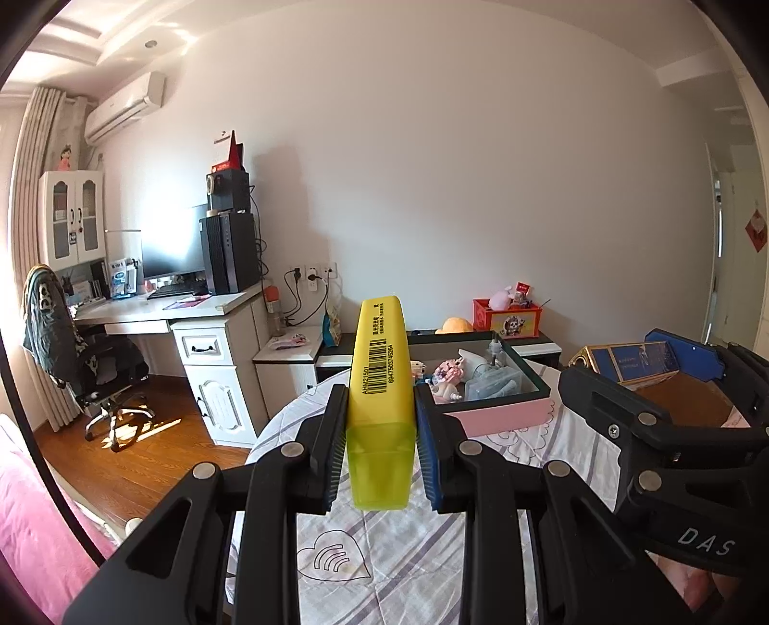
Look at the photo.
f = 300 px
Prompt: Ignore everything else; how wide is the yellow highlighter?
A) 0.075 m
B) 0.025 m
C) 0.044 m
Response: B)

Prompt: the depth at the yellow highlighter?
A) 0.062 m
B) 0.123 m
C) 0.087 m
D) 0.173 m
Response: B)

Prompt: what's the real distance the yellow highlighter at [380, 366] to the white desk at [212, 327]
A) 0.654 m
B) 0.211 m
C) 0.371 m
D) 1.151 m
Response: D)

